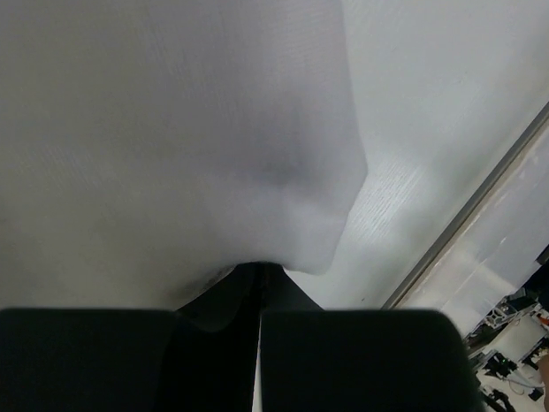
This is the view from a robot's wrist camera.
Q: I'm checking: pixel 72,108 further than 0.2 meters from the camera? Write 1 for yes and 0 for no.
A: 0
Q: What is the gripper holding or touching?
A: It appears to be pinching the edge of a pale, thin, flexible sheet or bag.
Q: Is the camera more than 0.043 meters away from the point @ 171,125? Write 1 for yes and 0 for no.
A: 1
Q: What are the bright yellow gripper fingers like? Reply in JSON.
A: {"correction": "The gripper fingers are not bright yellow", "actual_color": "black"}
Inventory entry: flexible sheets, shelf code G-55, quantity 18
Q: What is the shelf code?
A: G-55
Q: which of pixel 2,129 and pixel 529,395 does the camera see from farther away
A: Comparing pixel 529,395 and pixel 2,129, the more distant object is pixel 529,395.
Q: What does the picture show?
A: A close-up from a gripper's camera shows its dark fingers at a pale, thin sheet-like item over a whitish surface, with a cluttered room visible at the lower right.
